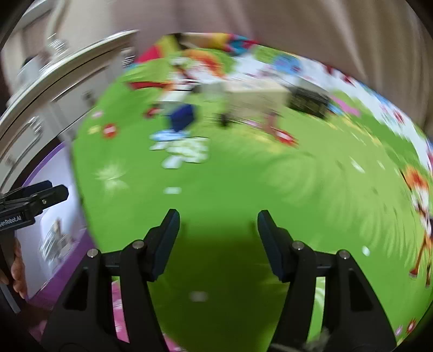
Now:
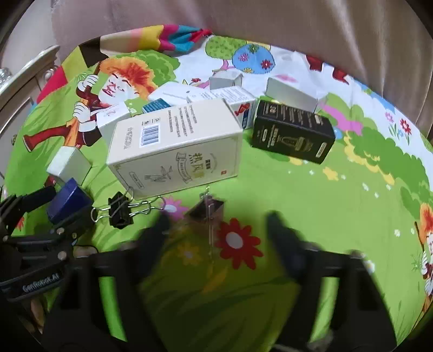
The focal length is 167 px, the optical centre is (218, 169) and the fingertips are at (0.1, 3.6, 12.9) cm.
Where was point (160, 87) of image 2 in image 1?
[228, 74]
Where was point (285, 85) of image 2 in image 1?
[308, 81]
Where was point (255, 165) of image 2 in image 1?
[292, 115]
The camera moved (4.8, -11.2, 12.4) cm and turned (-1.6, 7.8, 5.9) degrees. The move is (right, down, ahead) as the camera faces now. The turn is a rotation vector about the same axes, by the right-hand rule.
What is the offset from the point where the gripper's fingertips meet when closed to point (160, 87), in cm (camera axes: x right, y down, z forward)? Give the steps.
Same point in image 1: (228, 74)
Lens distortion: too large to triangulate
Depth ≈ 22.1 cm
Right of the camera ≈ -8.9 cm
Down from the camera ≈ -12.4 cm
Offset = (right, down, depth) - fingertips = (-8.9, -12.4, 22.1) - (0.1, 3.6, 12.9) = (-9.0, -16.0, 9.2) cm
Would the fingertips close on that exact spot? no
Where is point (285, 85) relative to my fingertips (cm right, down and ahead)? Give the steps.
Same point in image 1: (308, 81)
Lens distortion: too large to triangulate
Depth ≈ 21.3 cm
Right of the camera ≈ 10.1 cm
Down from the camera ≈ -12.6 cm
Offset = (right, down, depth) - fingertips = (10.1, -12.6, 21.3) - (0.1, 3.6, 12.9) = (10.0, -16.2, 8.4) cm
Would the fingertips close on that exact spot? no
